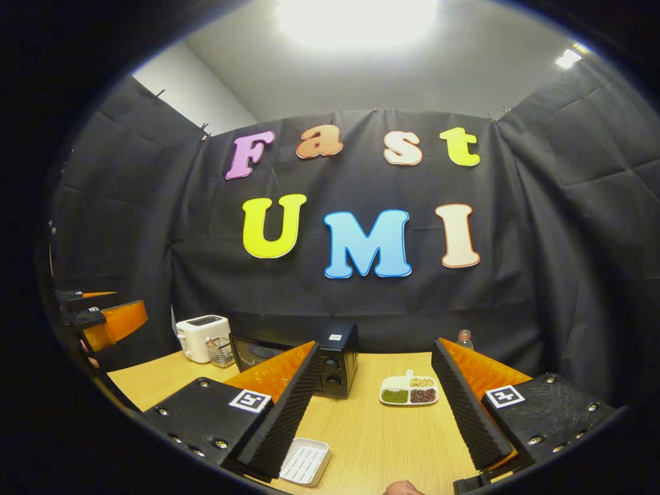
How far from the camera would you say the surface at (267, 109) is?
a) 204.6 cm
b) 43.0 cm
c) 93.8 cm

a

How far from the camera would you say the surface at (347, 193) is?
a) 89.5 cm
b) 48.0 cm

a

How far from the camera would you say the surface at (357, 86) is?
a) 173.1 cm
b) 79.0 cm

a

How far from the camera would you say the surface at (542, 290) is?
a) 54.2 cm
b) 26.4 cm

a

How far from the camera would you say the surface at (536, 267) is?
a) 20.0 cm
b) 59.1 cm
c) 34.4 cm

b

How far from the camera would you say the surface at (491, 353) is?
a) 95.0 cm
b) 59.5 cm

b

